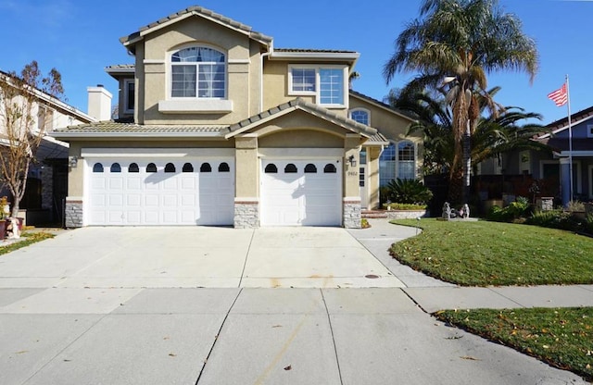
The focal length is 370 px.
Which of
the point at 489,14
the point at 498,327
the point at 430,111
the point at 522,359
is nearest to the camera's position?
the point at 522,359

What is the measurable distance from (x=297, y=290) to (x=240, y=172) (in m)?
7.01

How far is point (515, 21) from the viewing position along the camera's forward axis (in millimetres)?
17750

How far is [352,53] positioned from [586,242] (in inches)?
425

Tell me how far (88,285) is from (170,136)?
7.04 meters

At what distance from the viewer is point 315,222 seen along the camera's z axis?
525 inches

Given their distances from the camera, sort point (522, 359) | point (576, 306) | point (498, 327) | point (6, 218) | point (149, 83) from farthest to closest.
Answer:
point (149, 83)
point (6, 218)
point (576, 306)
point (498, 327)
point (522, 359)

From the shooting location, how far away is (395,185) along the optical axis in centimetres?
1844

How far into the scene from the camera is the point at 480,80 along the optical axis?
57.3ft

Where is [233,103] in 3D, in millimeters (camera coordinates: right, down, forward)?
(-2440, -3488, 14523)

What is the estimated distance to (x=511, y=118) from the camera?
20172 millimetres

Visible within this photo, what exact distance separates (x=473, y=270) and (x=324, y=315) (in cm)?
389

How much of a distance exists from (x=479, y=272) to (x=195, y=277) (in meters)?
5.75

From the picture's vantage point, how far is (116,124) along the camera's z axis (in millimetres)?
14375

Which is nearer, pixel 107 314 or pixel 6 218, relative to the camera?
pixel 107 314

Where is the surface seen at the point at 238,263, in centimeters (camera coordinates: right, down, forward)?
(-133, 163, 856)

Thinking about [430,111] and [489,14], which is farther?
[430,111]

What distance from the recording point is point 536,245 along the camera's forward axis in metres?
9.59

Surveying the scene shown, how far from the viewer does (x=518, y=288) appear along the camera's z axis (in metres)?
6.84

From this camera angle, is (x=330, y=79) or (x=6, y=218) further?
(x=330, y=79)

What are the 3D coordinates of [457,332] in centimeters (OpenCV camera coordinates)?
(208, 181, 481)

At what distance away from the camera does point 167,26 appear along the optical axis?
47.7ft

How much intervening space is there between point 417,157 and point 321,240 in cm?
1105
